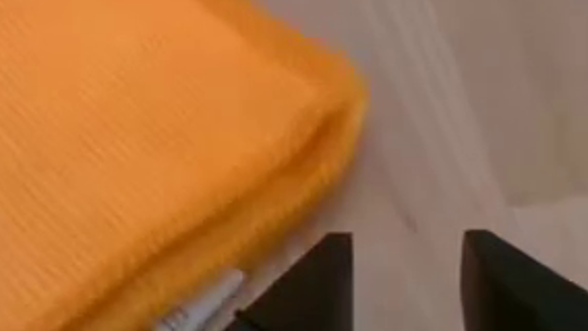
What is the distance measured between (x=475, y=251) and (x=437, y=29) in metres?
0.097

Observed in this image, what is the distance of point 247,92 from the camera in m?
0.157

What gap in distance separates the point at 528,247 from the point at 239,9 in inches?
3.57

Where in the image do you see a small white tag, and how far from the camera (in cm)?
(197, 315), 13.6 cm

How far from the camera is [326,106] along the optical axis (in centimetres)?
15.5

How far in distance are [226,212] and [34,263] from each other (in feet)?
0.128

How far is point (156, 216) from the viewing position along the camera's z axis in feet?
0.461

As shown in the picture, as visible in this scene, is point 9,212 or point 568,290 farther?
point 9,212

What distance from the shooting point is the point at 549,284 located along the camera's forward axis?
0.271 feet

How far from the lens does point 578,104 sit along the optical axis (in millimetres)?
165

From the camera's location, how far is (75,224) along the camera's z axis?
14.1 cm

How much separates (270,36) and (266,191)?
0.041 meters

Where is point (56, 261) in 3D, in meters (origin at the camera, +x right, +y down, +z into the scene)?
(-0.047, 0.019, 0.137)

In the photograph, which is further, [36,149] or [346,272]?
[36,149]

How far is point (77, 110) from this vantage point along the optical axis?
15.7cm

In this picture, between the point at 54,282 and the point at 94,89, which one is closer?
the point at 54,282

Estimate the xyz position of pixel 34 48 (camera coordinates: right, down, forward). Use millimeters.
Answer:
(-63, -29, 167)

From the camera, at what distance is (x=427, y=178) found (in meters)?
0.154
